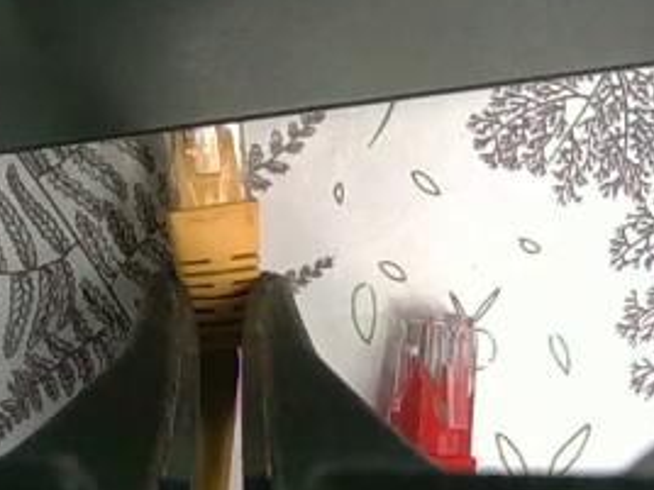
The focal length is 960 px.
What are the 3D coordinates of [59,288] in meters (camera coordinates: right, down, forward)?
(-0.042, 0.007, 0.149)

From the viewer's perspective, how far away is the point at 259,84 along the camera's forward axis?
128mm

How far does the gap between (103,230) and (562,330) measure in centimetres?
8.0

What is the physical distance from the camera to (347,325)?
0.527ft

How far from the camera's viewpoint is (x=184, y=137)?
0.456 ft

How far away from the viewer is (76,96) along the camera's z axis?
123 mm

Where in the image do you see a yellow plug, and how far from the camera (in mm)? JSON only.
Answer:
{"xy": [213, 218], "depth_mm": 138}

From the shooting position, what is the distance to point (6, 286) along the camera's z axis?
14.7cm

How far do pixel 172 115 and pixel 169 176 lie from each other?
0.018 metres

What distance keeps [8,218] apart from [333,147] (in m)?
0.053

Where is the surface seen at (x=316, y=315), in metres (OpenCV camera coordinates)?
(-0.002, 0.011, 0.159)

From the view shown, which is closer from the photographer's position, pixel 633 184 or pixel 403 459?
pixel 403 459

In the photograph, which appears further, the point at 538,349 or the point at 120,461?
the point at 538,349

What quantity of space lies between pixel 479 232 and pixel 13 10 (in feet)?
0.278

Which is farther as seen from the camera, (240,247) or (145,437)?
(240,247)

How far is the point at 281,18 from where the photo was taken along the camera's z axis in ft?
0.420

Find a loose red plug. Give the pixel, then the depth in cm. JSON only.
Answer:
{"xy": [430, 386], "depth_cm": 15.5}

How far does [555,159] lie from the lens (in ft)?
0.546

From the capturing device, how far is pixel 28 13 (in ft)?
0.394
